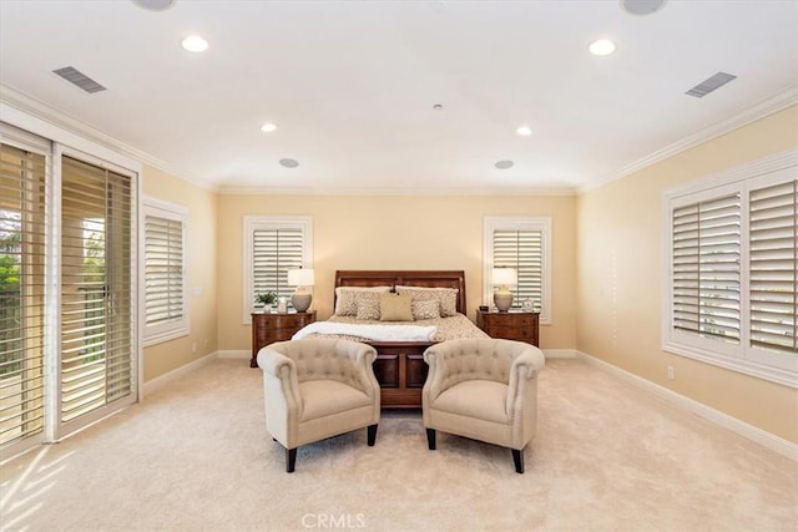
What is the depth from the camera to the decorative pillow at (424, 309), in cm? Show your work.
Edge pixels: (411, 308), (440, 308)
Actual size parallel to the image plane ≈ 37.0 cm
Size in pixels = 440 − 411 = 29 px
Focal length ≈ 420 px
Distance from the camera = focal length × actual size / size in pixels = 420 × 37.0 / 29 = 535.9 cm
